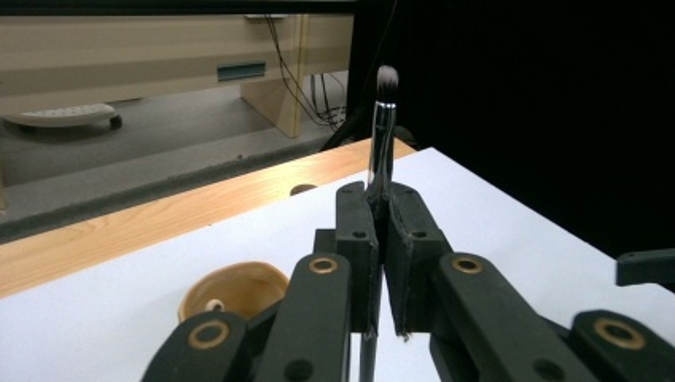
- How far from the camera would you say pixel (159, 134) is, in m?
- about 1.688 metres
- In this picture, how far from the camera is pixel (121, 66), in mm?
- about 1175 millimetres
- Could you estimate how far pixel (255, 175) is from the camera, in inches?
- about 20.2 inches
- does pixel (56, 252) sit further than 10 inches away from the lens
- yes
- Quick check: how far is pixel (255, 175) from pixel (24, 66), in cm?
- about 102.0 centimetres
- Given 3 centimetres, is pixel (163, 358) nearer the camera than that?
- no
